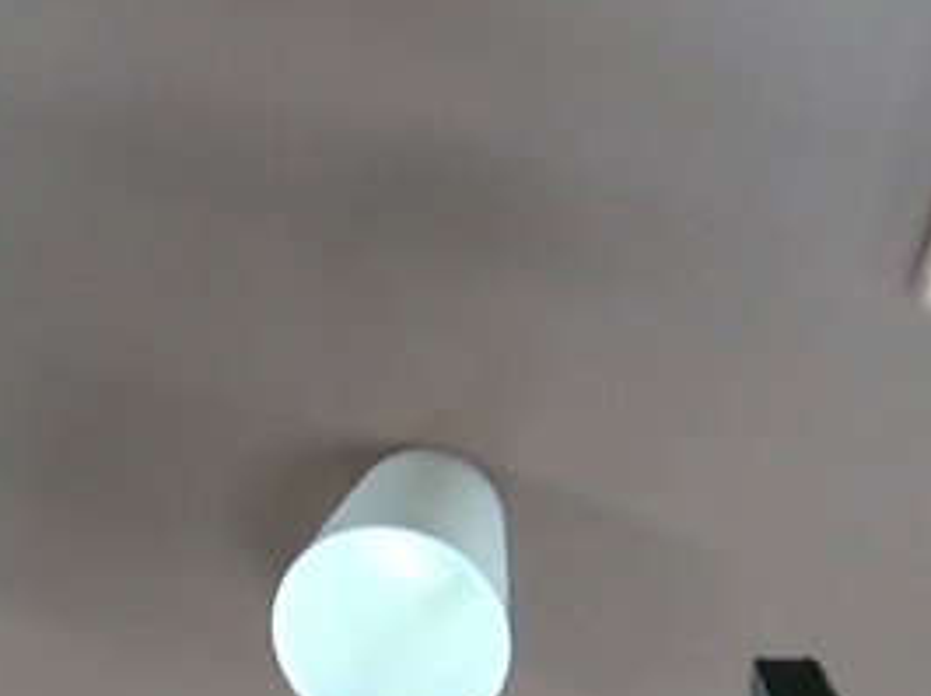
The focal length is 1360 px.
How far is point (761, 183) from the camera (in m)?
0.456
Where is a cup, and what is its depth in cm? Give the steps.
Location: (390, 613)
Endpoints: (278, 596), (505, 596)
Apparent size = 505 - 278 = 227 px
Actual size ≈ 7.2 cm
Distance from the camera = focal length * actual size / apparent size = 1360 * 7.2 / 227 = 43.1 cm
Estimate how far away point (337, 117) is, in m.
0.471
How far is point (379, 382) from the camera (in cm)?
49.4
